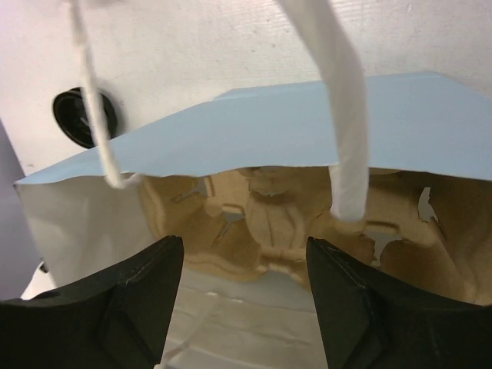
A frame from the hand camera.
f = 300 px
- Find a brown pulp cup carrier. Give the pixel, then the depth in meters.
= column 269, row 204, 0.17 m
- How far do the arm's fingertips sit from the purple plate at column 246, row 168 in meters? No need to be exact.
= can't see any purple plate
